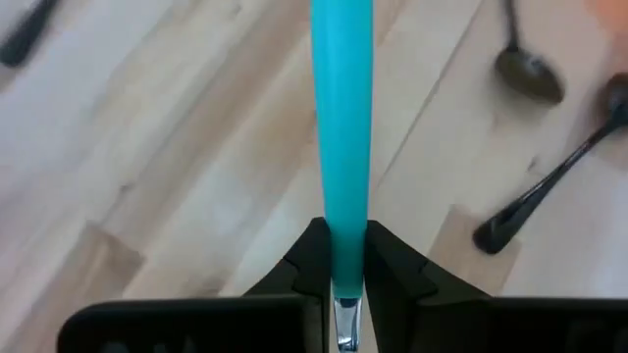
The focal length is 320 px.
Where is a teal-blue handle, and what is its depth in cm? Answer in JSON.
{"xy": [340, 16], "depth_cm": 7.1}
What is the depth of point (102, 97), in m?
0.19
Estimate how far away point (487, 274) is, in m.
0.18
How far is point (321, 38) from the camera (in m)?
0.07
